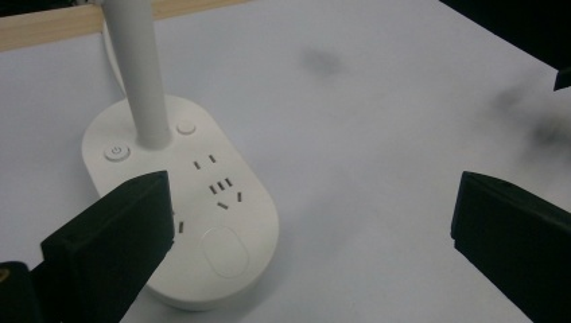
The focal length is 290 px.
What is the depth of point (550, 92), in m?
0.458
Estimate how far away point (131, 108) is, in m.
0.189
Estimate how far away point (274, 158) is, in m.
0.276
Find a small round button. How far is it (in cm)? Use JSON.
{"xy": [117, 151], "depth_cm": 20.8}
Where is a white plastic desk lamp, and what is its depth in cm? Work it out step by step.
Pixel: (154, 133)
Opposite edges: (96, 187), (216, 124)
Size in the image = √((216 − 96)² + (187 − 124)²) = 136 px
Real size ≈ 9.7 cm
Depth = focal length × real size / size in the image = 290 × 9.7 / 136 = 20.7 cm
